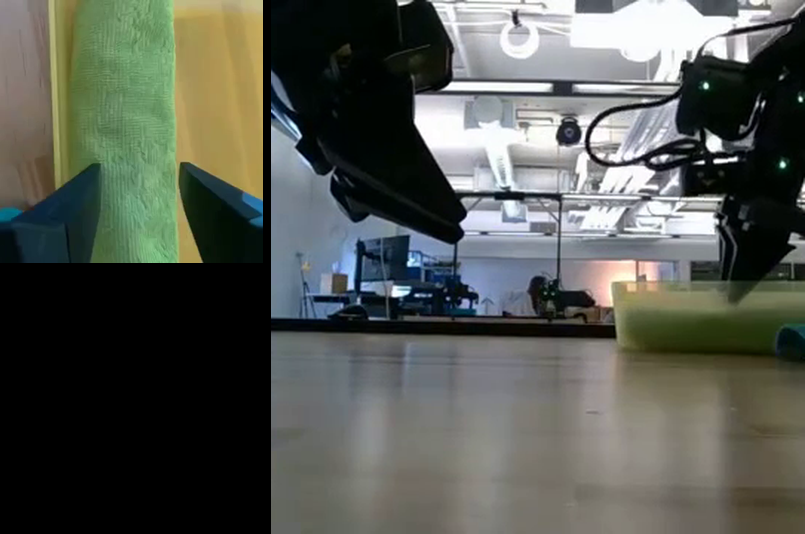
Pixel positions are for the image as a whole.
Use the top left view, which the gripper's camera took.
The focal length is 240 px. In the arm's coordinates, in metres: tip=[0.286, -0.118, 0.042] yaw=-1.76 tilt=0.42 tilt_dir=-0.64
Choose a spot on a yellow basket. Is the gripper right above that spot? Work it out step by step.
Yellow basket: pixel (233, 109)
Going straight down, the gripper lands at: (137, 171)
Gap right in the image ≈ 0.091 m
Gap up in the image ≈ 0.037 m
Image right, in the arm's axes = (cos(yaw), sin(yaw)) = (cos(-1.76), sin(-1.76)) = (-0.188, -0.982)
Image up, in the arm's axes = (-sin(yaw), cos(yaw)) = (0.982, -0.188)
Move = gap right × image right + gap up × image up = 0.091 × (-0.188, -0.982) + 0.037 × (0.982, -0.188) = (0.019, -0.096) m
Goal = tip + move = (0.286, -0.118) + (0.019, -0.096) = (0.305, -0.214) m
Distance to move = √(0.019² + (-0.096)²) = 0.098 m
Lined up (within 0.02 m)? 0.098 ≥ 0.02, so no
